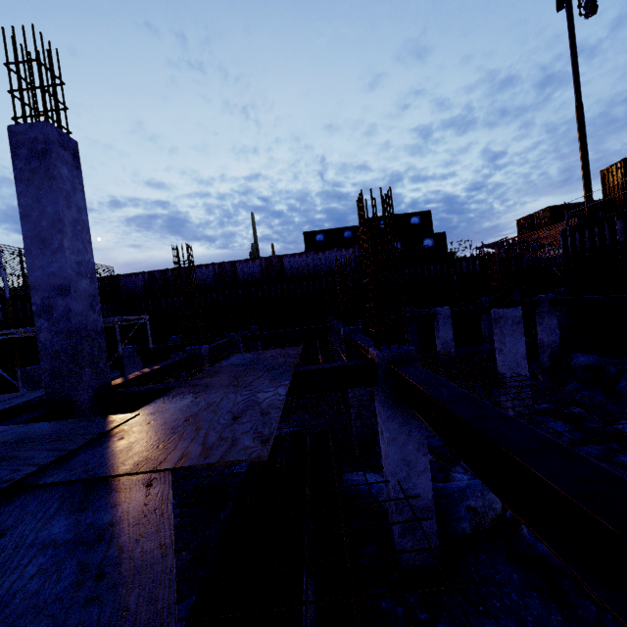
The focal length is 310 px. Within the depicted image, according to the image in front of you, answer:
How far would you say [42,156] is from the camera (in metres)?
4.62

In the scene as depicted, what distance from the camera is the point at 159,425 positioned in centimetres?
289

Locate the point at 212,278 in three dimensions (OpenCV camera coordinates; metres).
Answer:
(-8.64, -2.96, 26.70)

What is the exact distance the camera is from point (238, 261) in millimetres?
26688

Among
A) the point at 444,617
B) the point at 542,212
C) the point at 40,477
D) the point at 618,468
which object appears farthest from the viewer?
the point at 542,212

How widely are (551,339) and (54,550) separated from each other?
18285mm

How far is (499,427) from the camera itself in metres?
2.11

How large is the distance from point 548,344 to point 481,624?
46.2ft

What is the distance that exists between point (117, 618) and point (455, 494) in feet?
19.3

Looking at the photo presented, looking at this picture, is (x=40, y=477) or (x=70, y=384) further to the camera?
(x=70, y=384)

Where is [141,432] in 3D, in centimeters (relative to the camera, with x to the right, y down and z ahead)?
(-151, 105, 276)

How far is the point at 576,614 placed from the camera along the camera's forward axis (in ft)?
14.8

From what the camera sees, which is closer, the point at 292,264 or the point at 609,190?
the point at 609,190

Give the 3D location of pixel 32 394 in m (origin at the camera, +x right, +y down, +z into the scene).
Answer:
(-4.97, 1.43, 5.55)

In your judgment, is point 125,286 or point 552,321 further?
point 125,286

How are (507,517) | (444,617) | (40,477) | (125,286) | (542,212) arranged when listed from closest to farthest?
(40,477) < (444,617) < (507,517) < (125,286) < (542,212)

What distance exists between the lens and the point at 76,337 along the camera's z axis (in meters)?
4.68

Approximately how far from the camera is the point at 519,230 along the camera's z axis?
38625 mm

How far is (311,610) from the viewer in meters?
4.85

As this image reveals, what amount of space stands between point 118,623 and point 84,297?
16.6ft

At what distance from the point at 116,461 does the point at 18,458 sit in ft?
2.84

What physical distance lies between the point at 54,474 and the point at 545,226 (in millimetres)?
43635

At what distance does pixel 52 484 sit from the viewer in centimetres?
202
